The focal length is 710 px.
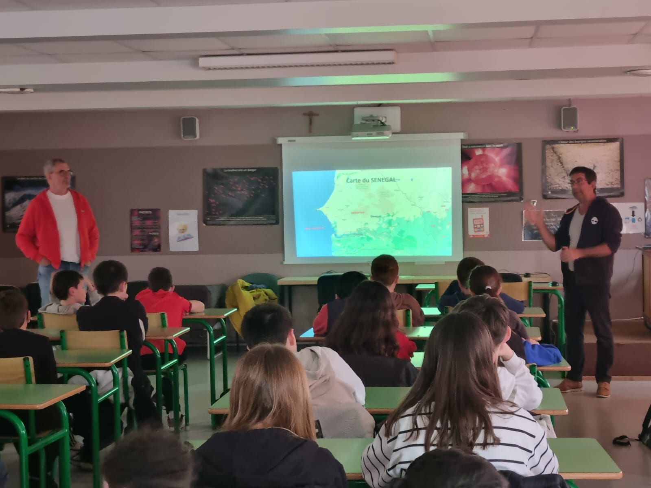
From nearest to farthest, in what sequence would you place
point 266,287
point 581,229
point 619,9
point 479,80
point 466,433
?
point 466,433
point 619,9
point 581,229
point 479,80
point 266,287

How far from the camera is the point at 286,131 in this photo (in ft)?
26.5

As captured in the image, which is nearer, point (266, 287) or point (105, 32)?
point (105, 32)

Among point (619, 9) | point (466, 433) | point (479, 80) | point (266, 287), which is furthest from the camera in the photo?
point (266, 287)

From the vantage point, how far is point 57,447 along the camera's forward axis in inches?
132

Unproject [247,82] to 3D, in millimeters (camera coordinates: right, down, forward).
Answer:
(-703, -1456, 6391)

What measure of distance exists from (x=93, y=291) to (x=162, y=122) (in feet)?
10.5

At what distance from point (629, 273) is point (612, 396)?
8.77 feet

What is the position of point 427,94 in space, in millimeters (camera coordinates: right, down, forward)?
(1019, -1499, 7078)

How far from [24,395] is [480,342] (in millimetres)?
1881

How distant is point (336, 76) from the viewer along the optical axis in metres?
6.09

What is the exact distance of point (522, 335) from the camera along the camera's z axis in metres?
3.75

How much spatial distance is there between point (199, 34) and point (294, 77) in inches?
58.0

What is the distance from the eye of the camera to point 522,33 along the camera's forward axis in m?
5.52

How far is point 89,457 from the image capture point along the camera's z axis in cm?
388

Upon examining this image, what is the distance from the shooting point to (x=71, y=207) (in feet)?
19.7

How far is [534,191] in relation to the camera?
775 cm

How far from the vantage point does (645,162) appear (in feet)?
24.8

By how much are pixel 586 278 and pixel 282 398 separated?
4149mm

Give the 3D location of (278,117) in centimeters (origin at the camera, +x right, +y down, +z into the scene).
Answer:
(-54, -144, 809)

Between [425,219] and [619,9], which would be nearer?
[619,9]

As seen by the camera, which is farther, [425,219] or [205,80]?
[425,219]

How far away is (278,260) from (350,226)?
0.94 metres
